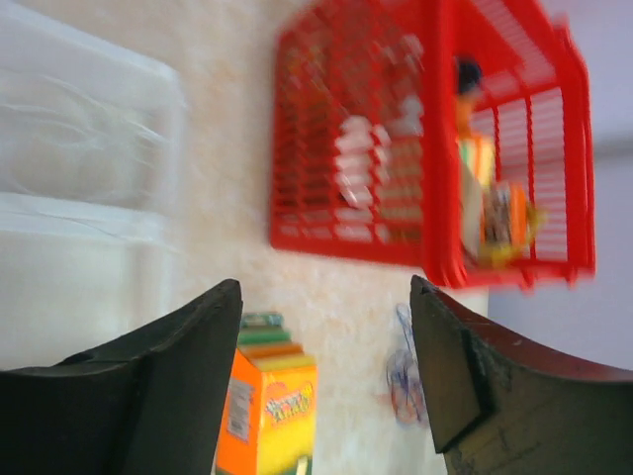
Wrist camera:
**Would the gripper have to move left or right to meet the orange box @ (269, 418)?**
Left

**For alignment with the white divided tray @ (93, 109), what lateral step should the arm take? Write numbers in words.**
Left: eighteen centimetres

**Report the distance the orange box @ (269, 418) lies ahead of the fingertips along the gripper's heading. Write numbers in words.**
Two centimetres

